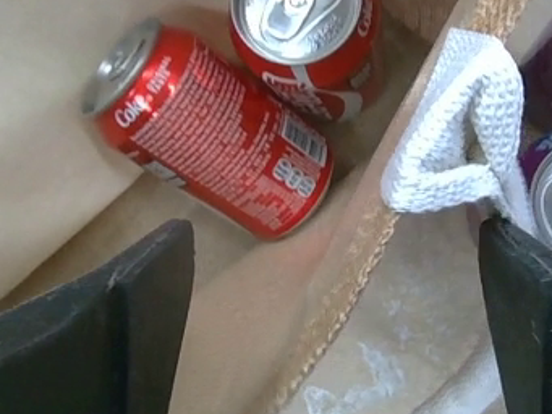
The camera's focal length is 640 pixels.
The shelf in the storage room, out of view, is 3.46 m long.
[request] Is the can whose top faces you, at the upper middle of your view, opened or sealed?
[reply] It looks sealed.
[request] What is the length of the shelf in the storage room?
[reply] The shelf in the storage room is 3.46 m long.
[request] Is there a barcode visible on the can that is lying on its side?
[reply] Yes, there is.
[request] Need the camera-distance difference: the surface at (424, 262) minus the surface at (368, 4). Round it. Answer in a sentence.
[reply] The depth gap between the surface at (368, 4) and the farther surface at (424, 262) is 10 cm.
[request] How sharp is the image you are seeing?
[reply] Slightly soft and grainy.
